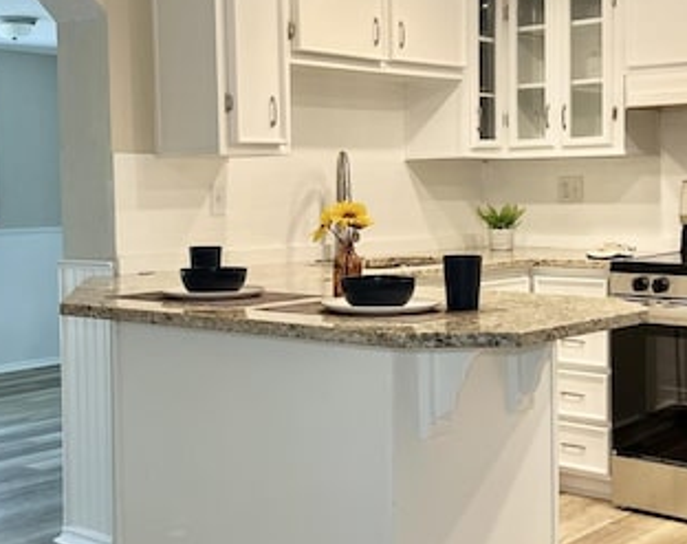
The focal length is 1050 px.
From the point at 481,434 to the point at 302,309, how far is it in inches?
20.0

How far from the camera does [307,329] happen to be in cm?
219

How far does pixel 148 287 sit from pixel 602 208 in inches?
93.4

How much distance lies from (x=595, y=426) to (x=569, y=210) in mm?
1145

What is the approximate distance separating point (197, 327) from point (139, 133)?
1.40 meters

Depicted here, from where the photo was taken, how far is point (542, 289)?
4314mm

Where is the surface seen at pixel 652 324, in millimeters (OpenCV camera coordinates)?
(1170, 199, 3953)

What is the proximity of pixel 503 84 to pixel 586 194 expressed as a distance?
635mm

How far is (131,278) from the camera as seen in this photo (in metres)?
3.41

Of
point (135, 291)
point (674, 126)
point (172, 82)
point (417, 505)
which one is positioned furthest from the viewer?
point (674, 126)

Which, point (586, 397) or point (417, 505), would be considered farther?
point (586, 397)

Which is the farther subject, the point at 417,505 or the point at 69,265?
the point at 69,265

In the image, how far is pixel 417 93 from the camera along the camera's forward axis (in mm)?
4709

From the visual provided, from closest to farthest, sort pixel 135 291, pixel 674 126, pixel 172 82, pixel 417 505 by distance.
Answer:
1. pixel 417 505
2. pixel 135 291
3. pixel 172 82
4. pixel 674 126

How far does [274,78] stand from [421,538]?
6.22 feet

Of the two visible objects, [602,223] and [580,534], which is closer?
[580,534]

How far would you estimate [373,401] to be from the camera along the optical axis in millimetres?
2275

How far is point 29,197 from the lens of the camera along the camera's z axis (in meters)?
7.59

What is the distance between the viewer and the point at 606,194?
4703mm

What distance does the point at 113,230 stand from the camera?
3.62 meters

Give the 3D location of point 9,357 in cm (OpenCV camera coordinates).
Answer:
(-231, 59, 749)

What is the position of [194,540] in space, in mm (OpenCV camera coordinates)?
(-371, 672, 2710)

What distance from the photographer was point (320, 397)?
2.38 metres
